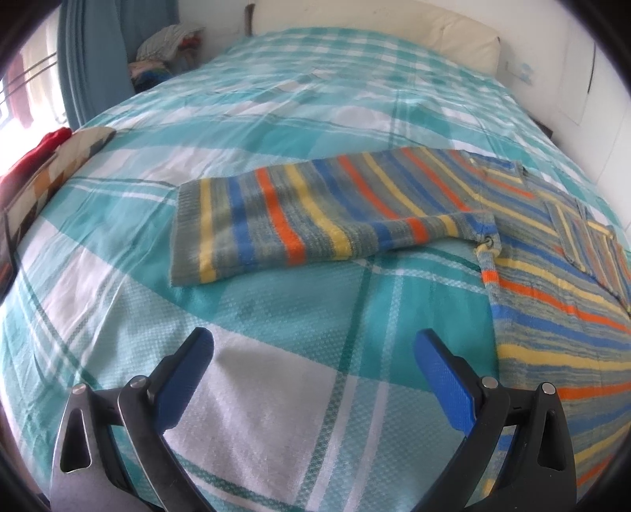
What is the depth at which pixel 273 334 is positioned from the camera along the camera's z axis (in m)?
0.12

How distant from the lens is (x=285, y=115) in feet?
0.94

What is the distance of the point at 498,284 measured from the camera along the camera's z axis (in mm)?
128

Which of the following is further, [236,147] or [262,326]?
[236,147]

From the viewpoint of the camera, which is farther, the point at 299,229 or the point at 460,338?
the point at 299,229

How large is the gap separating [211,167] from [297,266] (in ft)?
0.48

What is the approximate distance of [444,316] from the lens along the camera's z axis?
127 millimetres

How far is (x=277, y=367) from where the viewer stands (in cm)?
11.0

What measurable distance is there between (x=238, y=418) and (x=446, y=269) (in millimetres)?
152

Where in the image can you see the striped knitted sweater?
[552,315]

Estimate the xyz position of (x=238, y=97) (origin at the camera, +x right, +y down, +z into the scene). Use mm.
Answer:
(-139, -309, 371)

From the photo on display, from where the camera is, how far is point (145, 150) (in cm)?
25.6

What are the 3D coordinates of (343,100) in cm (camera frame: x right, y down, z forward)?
(5.2, -26.8, 34.2)

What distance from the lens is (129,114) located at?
0.43 meters

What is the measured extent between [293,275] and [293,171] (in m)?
0.10

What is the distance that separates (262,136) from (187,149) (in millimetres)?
92

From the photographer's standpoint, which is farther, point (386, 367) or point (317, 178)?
point (317, 178)

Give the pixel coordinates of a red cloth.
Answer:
[35, 158]

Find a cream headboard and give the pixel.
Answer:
[394,27]

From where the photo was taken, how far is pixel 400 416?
94 mm
